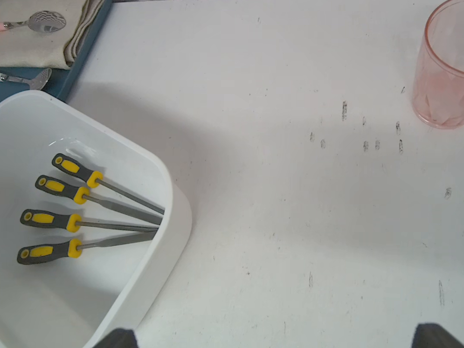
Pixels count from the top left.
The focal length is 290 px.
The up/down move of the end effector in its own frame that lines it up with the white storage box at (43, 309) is 145 mm down.
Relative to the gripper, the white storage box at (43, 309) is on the left.
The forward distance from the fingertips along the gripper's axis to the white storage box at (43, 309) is 123 mm.
